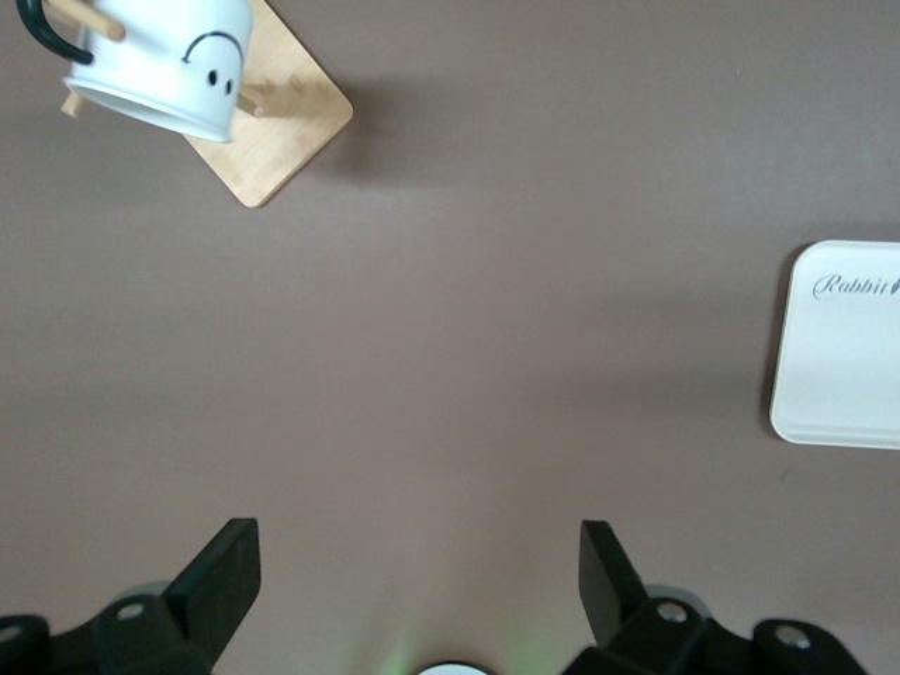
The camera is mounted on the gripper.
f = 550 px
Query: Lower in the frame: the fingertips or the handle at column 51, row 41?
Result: the fingertips
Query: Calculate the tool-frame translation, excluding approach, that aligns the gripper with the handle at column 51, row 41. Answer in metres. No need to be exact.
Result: 0.21 m to the left and 0.21 m up
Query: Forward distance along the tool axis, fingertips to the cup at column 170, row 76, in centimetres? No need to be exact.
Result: 16 cm
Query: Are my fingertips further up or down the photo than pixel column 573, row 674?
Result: up
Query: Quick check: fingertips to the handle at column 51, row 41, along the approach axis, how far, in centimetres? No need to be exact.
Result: 15 cm
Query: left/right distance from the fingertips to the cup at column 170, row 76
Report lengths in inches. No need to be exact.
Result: 6 in to the left
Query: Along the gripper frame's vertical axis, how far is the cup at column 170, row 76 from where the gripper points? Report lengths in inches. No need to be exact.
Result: 8 in up
